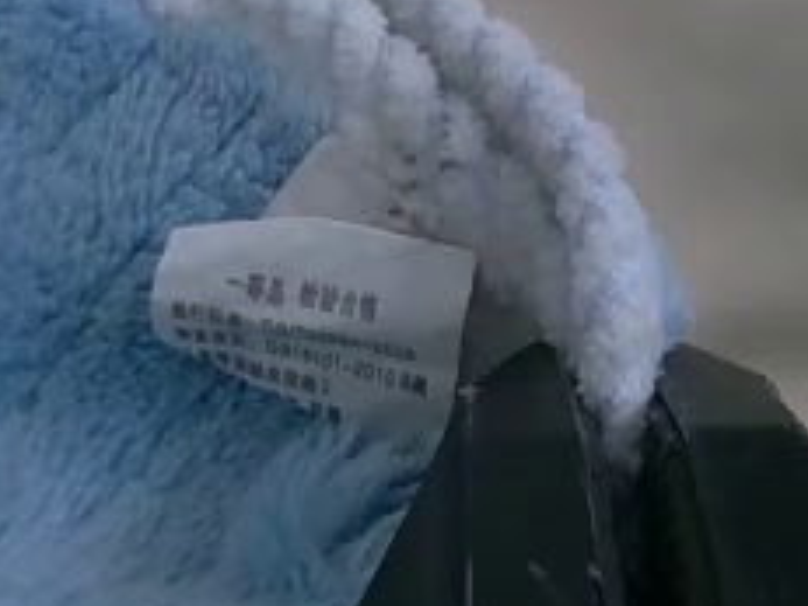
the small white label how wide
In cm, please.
The physical width of the small white label comes out to 1.5 cm.

